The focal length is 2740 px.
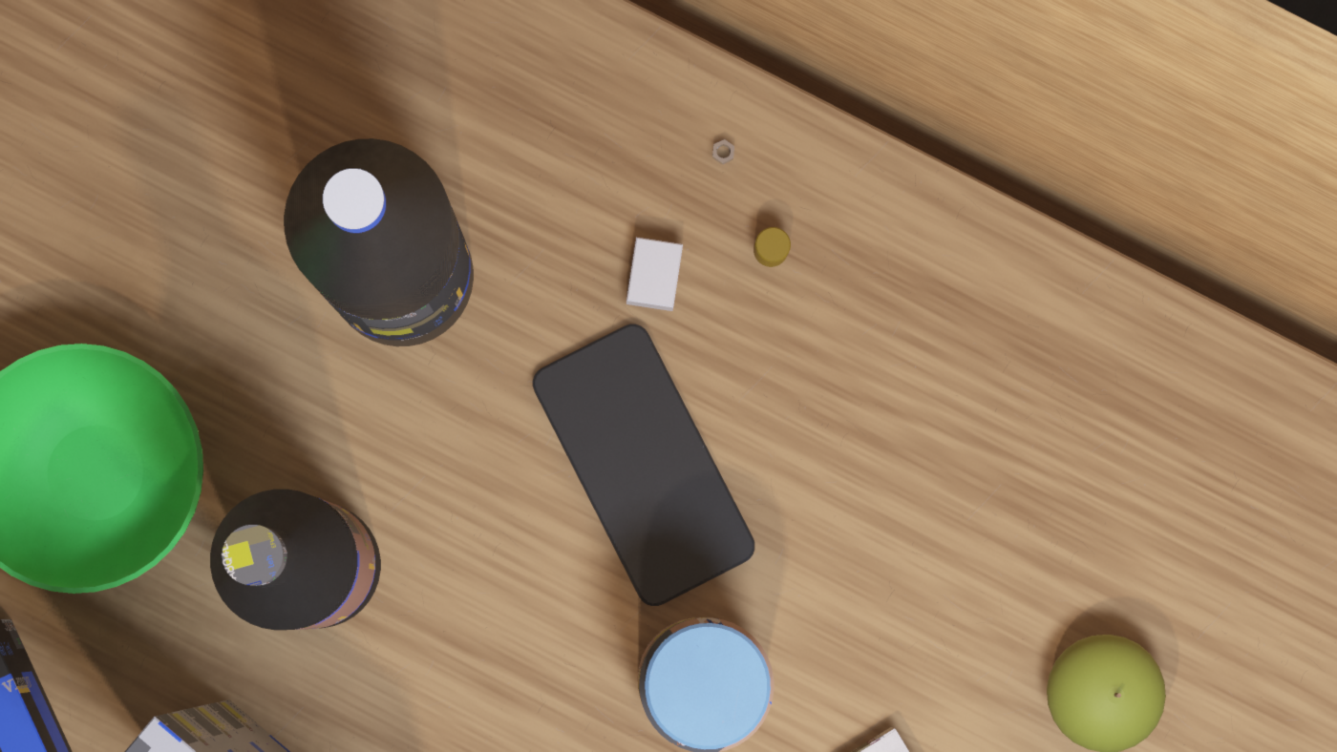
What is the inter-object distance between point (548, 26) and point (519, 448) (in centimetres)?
26.1

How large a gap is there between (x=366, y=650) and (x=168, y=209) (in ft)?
0.968

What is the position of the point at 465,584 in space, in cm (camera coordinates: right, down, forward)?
(-12.3, 12.6, 165.7)

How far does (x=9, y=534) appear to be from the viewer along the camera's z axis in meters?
1.628

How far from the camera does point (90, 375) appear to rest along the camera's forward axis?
1.641 m

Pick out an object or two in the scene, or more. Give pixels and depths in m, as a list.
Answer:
- jar (705, 684): 1.505 m
- bottle (293, 561): 1.402 m

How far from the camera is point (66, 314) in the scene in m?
1.666

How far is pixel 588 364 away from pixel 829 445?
0.155 meters

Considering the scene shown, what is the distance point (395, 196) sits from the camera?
1396 mm

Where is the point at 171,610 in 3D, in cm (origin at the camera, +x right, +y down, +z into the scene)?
(-30.0, 14.1, 165.2)

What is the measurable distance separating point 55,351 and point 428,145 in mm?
258

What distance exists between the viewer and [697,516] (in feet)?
5.430

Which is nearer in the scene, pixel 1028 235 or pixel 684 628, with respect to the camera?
pixel 684 628

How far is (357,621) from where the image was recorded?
1.654 metres

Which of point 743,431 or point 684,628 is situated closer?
point 684,628

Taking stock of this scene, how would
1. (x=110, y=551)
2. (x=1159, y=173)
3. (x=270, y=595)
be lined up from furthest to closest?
1. (x=110, y=551)
2. (x=1159, y=173)
3. (x=270, y=595)

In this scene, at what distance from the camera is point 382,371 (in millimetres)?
1667

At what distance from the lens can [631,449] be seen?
165.8 cm
